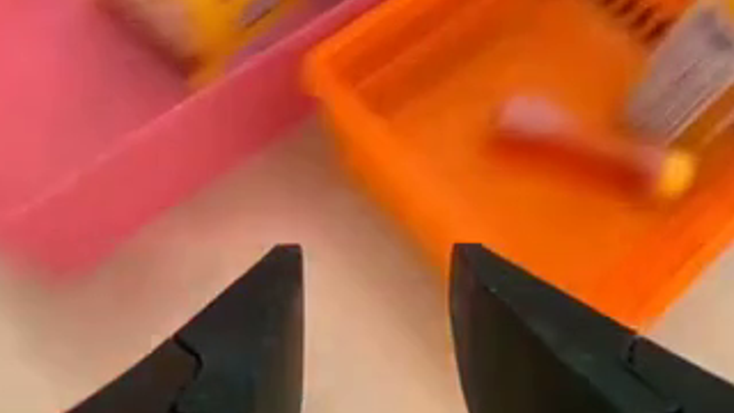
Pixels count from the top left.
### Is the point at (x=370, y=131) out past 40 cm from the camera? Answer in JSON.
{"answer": false}

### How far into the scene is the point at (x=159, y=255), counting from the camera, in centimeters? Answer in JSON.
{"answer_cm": 23.5}

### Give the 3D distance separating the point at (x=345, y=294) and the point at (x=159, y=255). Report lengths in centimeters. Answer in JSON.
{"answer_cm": 6.1}

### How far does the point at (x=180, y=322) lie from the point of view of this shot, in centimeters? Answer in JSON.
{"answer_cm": 22.8}

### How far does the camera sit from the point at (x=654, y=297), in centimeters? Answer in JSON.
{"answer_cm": 19.1}

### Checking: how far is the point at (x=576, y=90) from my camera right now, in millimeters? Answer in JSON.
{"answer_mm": 281}

